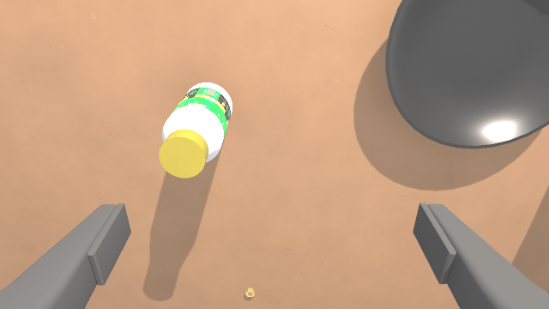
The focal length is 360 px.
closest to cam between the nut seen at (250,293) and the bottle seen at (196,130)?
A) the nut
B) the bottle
B)
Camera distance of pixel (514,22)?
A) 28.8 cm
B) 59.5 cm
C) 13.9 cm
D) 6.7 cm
A)
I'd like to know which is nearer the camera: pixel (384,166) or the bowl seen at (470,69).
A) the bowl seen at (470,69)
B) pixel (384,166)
A)
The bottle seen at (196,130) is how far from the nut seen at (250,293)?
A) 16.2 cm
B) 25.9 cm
B)
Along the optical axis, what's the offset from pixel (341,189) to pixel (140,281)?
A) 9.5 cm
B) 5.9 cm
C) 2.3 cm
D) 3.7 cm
B)
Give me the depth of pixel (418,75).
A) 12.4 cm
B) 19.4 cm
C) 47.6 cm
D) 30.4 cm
D)
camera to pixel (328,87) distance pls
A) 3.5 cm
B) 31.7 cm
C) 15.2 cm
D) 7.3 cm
B)
